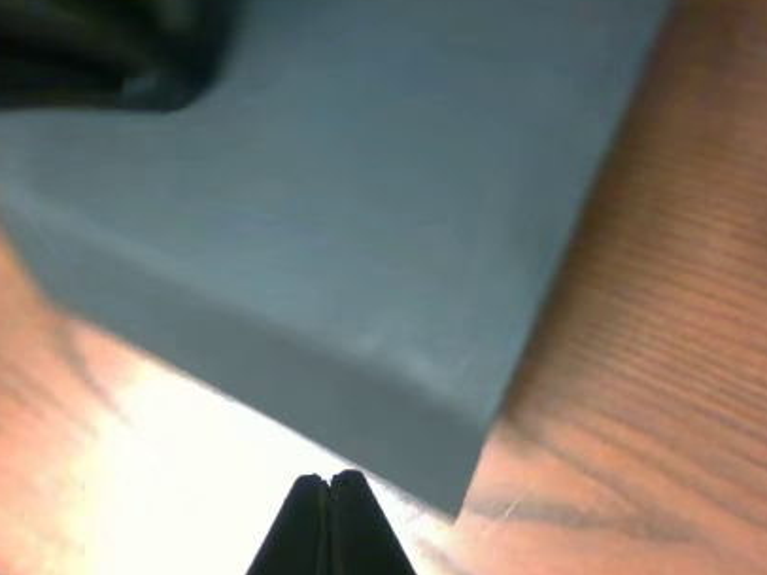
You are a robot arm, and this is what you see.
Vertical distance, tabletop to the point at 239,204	9.0 cm
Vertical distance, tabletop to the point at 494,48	9.5 cm
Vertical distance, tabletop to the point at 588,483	0.0 cm
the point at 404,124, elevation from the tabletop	9.3 cm
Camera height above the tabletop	24.3 cm
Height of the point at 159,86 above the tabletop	10.1 cm
